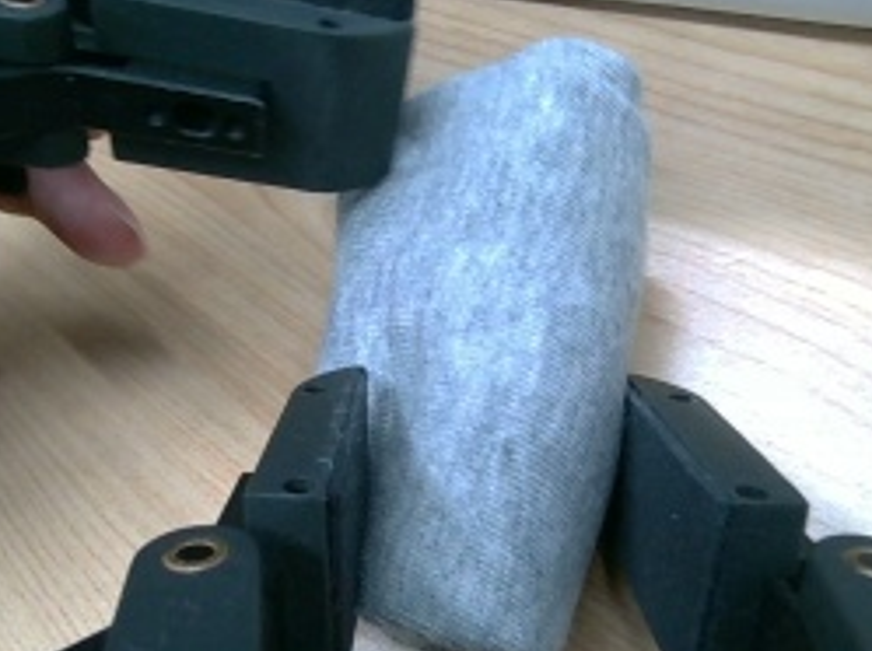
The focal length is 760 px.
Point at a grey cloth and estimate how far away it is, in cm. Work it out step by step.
Location: (492, 243)
Edge pixels: (442, 650), (513, 59)
Apparent size = sqrt((513 - 442)^2 + (650 - 59)^2) = 595 px
True size: about 7.1 cm
Depth = focal length * true size / apparent size = 760 * 7.1 / 595 = 9.1 cm
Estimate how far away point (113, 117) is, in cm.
10.1
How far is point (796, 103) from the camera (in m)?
0.13
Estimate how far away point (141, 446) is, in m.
0.15
